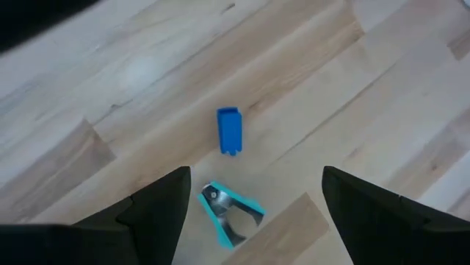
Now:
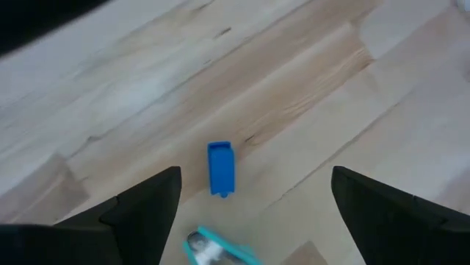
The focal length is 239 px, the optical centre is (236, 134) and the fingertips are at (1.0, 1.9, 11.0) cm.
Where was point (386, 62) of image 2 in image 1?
[376, 35]
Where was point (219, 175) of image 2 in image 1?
[228, 136]
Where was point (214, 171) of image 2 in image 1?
[224, 133]
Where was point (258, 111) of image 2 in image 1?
[261, 80]
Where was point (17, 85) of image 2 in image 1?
[46, 58]
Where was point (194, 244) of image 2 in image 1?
[208, 195]
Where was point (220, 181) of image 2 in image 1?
[230, 140]
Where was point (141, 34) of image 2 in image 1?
[152, 11]
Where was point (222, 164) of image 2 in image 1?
[230, 127]
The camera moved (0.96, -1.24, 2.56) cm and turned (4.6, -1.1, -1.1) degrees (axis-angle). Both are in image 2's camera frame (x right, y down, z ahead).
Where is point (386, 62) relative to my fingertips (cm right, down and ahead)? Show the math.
Match in image 1: (376, 35)
Lens distortion: small
With the camera's turn undone = (376, 35) rotated by (-4.6, 1.1, 1.1) degrees = (380, 58)
Disparity in x = 380 - 386 = -6 px, too small to triangulate
Estimated depth: about 22.1 cm
Right of the camera: about 14.1 cm
Down from the camera: about -6.8 cm
Offset = (right, down, depth) - fingertips = (14.1, -6.8, 22.1) - (1.0, 1.9, 11.0) = (13.1, -8.7, 11.1) cm
Between the fingers? no
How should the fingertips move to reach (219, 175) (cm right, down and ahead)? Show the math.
Match in image 1: (228, 136)
Lens distortion: small
With the camera's turn undone = (228, 136) rotated by (-4.6, 1.1, 1.1) degrees = (232, 155)
Disparity in y = 155 - 175 = -20 px
Pixels from centre = 155 - 134 = 21 px
Depth = (focal length * move down - pixels from centre * move ahead) / disparity = (239 * (-1.24) - 21 * 2.56) / (-20) = (-296.36 - 53.76) / (-20) = -350.12 / (-20) = 17.5 cm
Right of the camera = (x - centre x) * depth / focal length = (219 - 236) * 17.5 / 239 = -1.2 cm
Down from the camera = (y - centre y) * depth / focal length = (175 - 134) * 17.5 / 239 = 3.0 cm
Offset = (right, down, depth) - fingertips = (-1.2, 3.0, 17.5) - (1.0, 1.9, 11.0) = (-2.2, 1.1, 6.5) cm
Between the fingers? no
